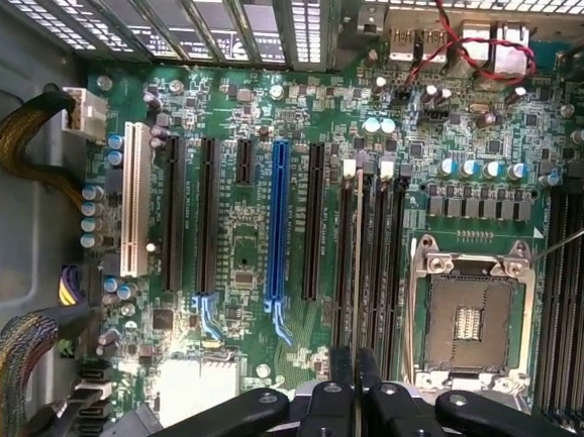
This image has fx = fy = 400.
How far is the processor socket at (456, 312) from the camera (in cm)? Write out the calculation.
True span ≈ 7.7 cm
Edges: (406, 310), (532, 317)
Span in the image = √((532 − 406)² + (317 − 310)²) = 126 px
Distance from the camera = focal length × true span ÷ span in the image = 400 × 7.7 ÷ 126 = 24.4 cm
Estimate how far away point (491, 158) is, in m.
0.231
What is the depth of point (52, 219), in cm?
21.3
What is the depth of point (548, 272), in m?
0.232
